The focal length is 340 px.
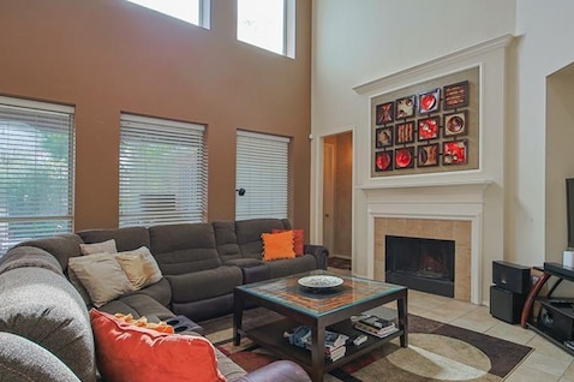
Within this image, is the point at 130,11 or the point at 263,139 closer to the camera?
the point at 130,11

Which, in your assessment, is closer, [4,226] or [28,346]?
[28,346]

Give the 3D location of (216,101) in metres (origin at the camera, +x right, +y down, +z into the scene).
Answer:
(-0.99, -1.26, 4.86)

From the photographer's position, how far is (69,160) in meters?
3.77

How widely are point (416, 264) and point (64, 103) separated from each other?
4.67 meters

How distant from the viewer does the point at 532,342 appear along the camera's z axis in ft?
9.09

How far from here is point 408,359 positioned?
250 centimetres

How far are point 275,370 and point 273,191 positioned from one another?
4448 millimetres

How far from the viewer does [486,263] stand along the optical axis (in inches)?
148

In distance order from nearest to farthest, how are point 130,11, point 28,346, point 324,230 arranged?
point 28,346 < point 130,11 < point 324,230

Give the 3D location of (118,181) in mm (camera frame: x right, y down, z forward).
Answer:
(-1965, -102, 4030)

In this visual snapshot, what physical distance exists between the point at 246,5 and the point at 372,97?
97.3 inches

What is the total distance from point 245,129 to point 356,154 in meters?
1.74

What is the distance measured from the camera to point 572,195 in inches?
122

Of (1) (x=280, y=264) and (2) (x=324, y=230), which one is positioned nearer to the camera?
(1) (x=280, y=264)

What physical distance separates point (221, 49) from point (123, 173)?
2235 millimetres

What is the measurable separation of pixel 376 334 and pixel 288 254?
76.1 inches

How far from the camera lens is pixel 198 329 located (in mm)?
2116

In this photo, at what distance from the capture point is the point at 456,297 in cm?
397

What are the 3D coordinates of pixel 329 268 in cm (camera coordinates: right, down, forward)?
(72, 131, 570)

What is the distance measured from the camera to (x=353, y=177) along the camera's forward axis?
210 inches

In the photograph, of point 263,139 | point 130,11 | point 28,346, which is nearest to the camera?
point 28,346

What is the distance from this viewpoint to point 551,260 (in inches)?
131
